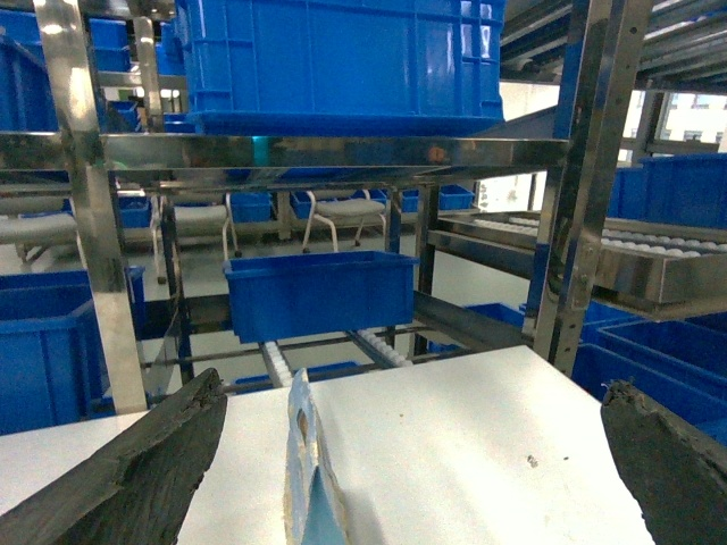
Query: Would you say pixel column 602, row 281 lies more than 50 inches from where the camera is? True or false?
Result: false
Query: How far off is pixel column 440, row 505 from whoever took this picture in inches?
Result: Looks like 18.4 inches.
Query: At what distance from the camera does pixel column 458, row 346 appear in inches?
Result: 44.6 inches, roughly.
